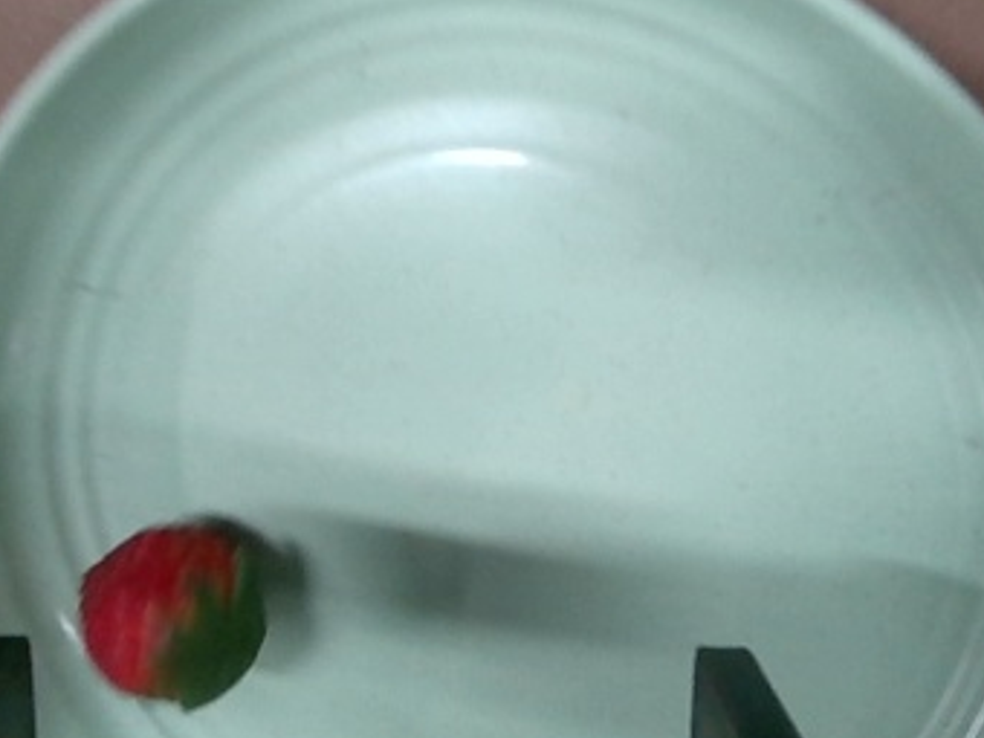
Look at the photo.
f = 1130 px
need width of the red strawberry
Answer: ~3.2 centimetres.
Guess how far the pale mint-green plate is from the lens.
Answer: ~19.0 centimetres.
